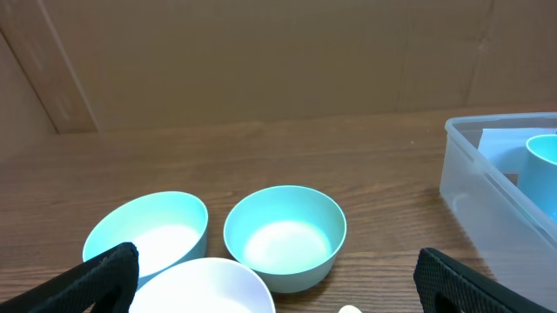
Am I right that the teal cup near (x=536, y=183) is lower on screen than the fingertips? no
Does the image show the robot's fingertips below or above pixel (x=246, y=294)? above
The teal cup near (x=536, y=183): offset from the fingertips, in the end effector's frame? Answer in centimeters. 26.0 cm to the right; 7.6 cm down; 17.2 cm forward
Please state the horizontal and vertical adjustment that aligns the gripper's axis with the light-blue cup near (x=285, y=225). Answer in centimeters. 0.6 cm to the right; 14.6 cm down
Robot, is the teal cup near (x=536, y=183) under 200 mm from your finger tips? no
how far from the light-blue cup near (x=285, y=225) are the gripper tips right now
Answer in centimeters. 24.1 cm
